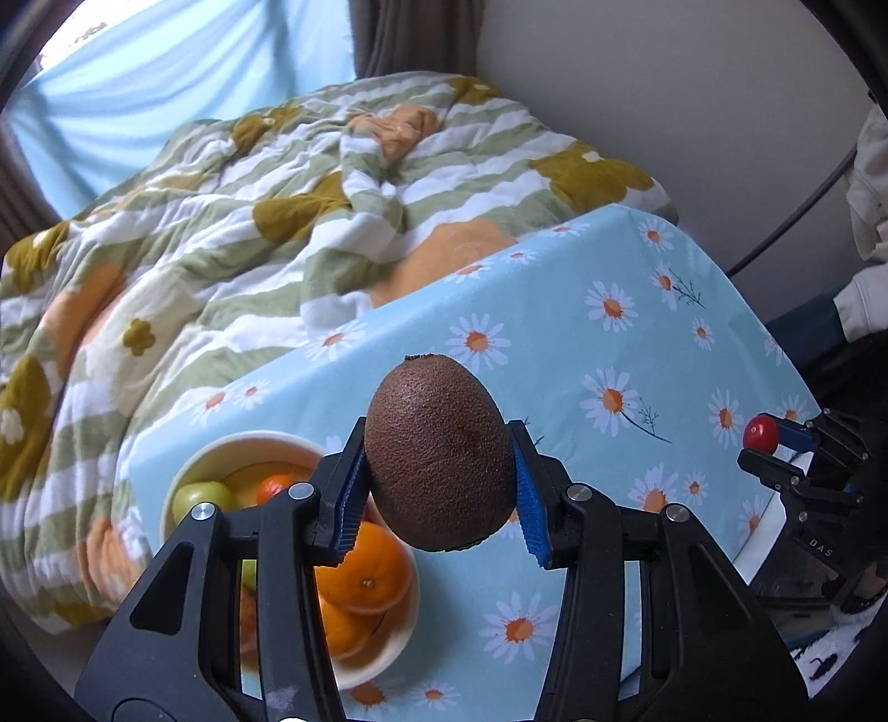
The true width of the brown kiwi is 1.7 inches.
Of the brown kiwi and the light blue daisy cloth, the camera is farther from the light blue daisy cloth.
